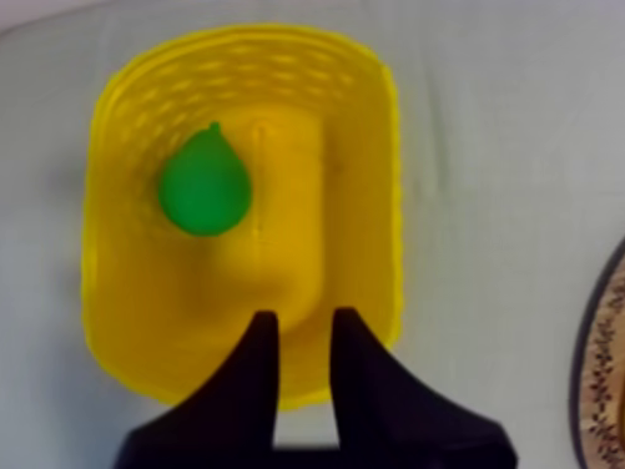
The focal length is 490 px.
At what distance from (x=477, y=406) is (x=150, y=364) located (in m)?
0.25

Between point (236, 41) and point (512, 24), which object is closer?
point (236, 41)

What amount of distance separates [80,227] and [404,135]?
0.940 ft

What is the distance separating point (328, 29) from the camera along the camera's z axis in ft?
1.27

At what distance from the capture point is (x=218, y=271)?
1.210 ft

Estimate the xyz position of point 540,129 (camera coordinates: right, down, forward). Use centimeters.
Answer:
(19.6, -9.0, 37.4)

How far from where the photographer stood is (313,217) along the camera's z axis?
368mm

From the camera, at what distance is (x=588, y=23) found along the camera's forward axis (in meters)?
0.38

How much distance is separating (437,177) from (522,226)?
3.22 inches

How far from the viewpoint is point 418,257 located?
37.3 cm

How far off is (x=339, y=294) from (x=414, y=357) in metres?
0.08

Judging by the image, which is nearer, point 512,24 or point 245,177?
point 245,177

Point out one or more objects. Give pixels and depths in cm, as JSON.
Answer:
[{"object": "pear", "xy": [205, 182], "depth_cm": 31.7}, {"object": "yellow basket", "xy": [116, 312], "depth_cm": 29.7}]

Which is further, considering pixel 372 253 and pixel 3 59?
pixel 3 59

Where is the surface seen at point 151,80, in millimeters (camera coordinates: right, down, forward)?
(-103, -100, 288)

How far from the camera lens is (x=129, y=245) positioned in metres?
0.32

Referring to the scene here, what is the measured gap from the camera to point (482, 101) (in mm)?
379

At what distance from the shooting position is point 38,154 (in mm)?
396
